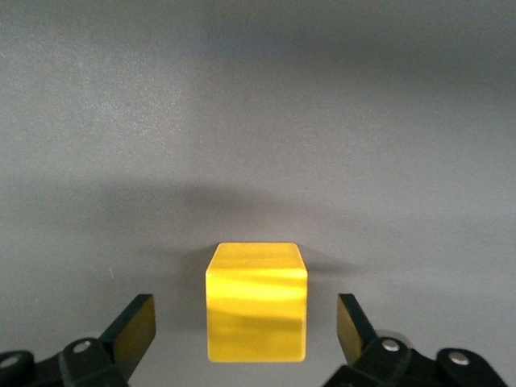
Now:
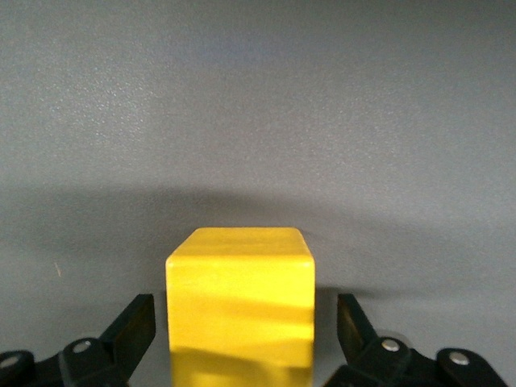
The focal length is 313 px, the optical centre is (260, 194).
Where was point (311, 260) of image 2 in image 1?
[305, 272]
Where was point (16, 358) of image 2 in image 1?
on the gripper
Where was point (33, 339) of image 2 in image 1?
[94, 324]
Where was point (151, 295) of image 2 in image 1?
on the gripper
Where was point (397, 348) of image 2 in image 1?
on the gripper
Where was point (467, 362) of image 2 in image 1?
on the gripper
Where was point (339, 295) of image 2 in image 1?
on the gripper
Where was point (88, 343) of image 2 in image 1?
on the gripper
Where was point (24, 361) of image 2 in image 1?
on the gripper
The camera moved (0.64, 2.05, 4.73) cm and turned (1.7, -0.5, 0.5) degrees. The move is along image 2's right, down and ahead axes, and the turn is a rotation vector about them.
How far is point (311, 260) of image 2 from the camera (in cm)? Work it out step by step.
Same point in image 1: (305, 272)
Lens distortion: small
Corrected for the turn = (305, 272) rotated by (-1.7, 0.5, -0.5) degrees = (309, 282)
Shift in y = 282 − 260 = 22 px
Pixels from centre = 282 − 194 = 88 px
Depth = (focal length × move down − pixels from centre × move ahead) / shift = (313 × 2.05 − 88 × 4.73) / 22 = (641.65 − 416.24) / 22 = 225.41 / 22 = 10.2 cm
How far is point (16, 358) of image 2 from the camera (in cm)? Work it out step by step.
Same point in image 1: it moves with the camera, so can't triangulate
Depth ≈ 9.8 cm
